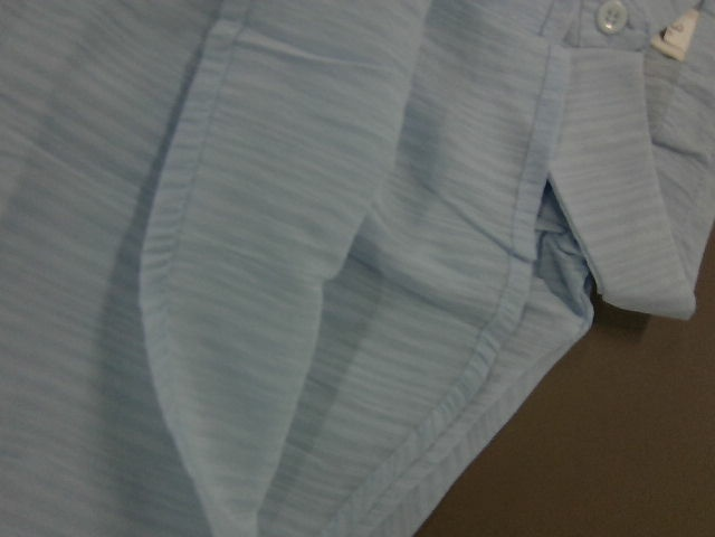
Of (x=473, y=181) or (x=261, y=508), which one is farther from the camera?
(x=473, y=181)

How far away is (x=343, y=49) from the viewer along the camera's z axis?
0.153 m

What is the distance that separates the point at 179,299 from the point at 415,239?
7.5 cm

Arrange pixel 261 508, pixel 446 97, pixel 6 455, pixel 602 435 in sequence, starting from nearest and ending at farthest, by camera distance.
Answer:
pixel 6 455
pixel 261 508
pixel 446 97
pixel 602 435

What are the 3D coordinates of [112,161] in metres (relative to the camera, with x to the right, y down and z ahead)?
(-0.067, -0.028, 0.140)

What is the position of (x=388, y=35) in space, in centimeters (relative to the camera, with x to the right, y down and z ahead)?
(0.9, -7.0, 15.5)

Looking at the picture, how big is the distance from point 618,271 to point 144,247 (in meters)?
0.156

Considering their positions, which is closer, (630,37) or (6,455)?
(6,455)

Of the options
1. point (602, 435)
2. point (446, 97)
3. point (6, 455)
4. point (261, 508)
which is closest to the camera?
point (6, 455)

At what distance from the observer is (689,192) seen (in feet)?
0.685

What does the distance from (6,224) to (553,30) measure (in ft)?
0.618

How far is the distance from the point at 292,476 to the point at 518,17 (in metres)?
0.174

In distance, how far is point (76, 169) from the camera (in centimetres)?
13.7

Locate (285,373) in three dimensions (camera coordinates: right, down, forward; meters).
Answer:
(-0.022, 0.032, 0.157)

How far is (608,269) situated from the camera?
0.181m

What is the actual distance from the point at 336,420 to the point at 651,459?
13.7cm

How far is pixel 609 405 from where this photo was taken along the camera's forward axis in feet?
0.662

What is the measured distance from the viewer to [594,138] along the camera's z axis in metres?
0.193

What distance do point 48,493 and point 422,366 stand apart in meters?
0.112

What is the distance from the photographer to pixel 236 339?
0.497 feet

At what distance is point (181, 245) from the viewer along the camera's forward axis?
0.146m

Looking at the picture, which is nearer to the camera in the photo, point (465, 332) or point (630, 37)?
point (465, 332)

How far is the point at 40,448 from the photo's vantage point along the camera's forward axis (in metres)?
0.135
